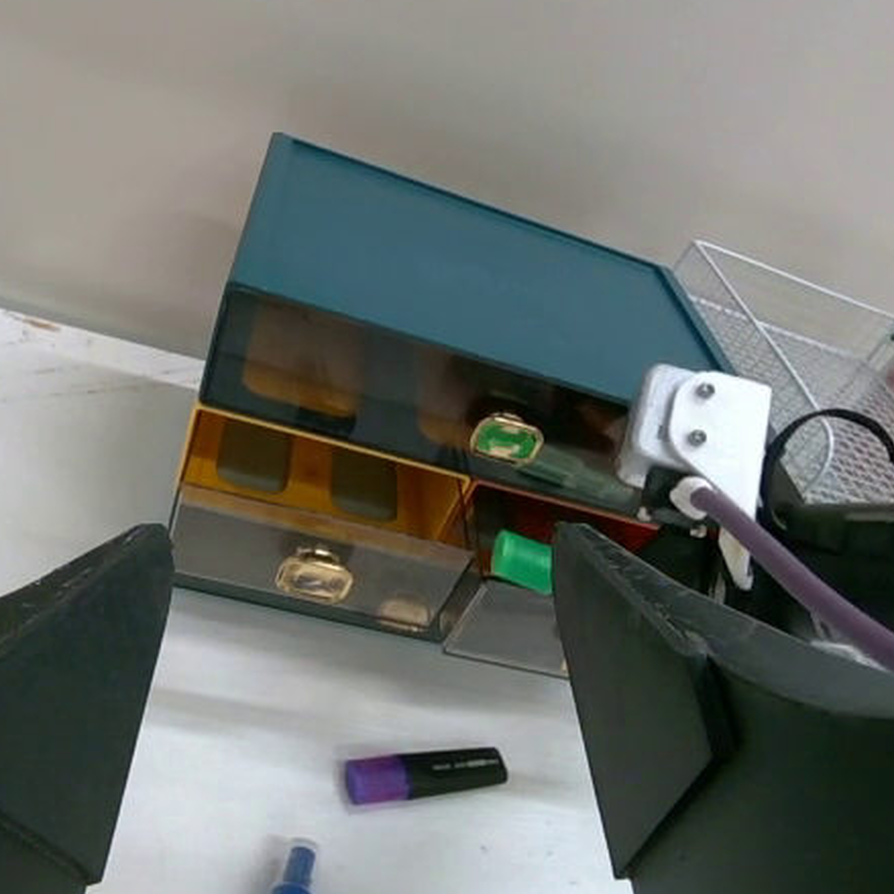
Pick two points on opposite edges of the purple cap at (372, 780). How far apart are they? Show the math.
Actual size ≈ 3.6 cm
Edges: (347, 784), (408, 776)
Apparent size = √((408 − 347)² + (784 − 776)²) = 62 px
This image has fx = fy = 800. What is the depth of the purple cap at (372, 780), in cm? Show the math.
Distance from the camera = focal length × actual size / apparent size = 800 × 3.6 / 62 = 46.5 cm
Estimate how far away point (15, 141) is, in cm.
63.5
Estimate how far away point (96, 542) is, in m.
0.534
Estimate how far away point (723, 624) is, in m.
0.093
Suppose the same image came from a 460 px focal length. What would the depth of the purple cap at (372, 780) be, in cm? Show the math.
Distance from the camera = focal length × actual size / apparent size = 460 × 3.6 / 62 = 26.7 cm
